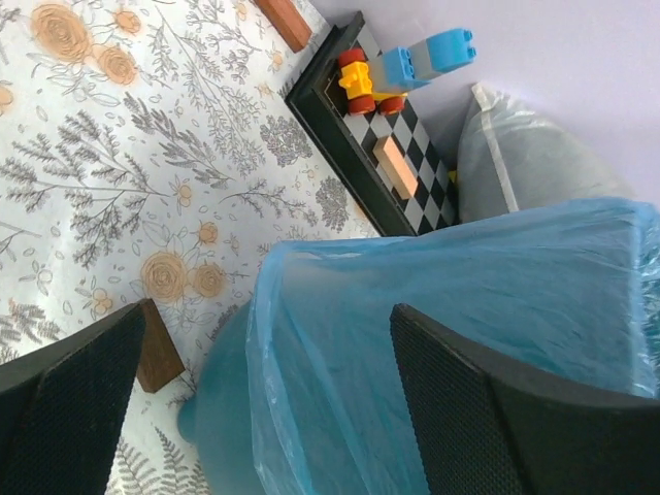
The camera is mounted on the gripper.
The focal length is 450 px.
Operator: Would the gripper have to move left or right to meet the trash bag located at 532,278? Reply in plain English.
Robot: Going by the photo, right.
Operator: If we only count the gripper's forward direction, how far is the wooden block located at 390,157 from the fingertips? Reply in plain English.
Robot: Something like 31.6 cm.
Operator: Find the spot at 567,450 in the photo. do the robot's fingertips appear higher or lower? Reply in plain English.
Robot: In the photo, the robot's fingertips appear higher than the spot at 567,450.
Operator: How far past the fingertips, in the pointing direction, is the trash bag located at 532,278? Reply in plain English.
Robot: It's 2.0 cm.
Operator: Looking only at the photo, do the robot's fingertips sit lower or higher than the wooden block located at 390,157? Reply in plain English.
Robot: In the photo, the robot's fingertips appear lower than the wooden block located at 390,157.
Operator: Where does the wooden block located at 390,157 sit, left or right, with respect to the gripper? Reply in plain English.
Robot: My answer: right.
